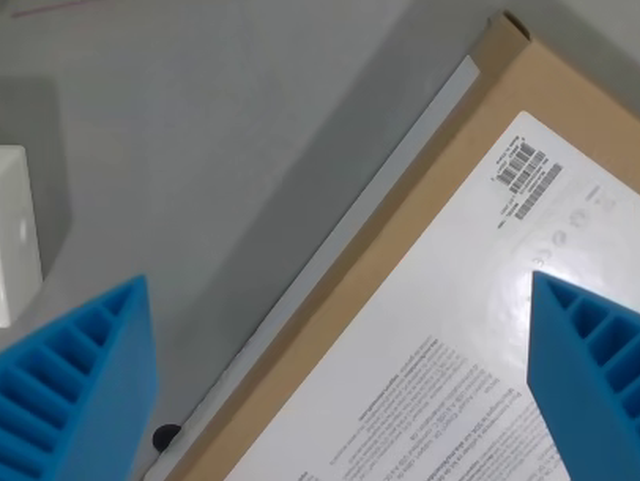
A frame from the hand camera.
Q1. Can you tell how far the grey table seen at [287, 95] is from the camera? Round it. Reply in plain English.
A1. 39 cm, roughly.

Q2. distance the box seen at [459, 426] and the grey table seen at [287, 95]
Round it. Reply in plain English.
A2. Best guess: 15 cm.

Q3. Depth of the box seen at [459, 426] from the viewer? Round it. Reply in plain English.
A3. Close to 38 cm.

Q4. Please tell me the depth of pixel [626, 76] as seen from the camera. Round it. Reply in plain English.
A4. Pixel [626, 76] sits about 39 cm away.

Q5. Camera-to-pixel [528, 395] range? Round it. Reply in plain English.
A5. It's roughly 37 cm from the lens.

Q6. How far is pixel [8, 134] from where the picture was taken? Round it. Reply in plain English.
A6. 40 cm from the camera.

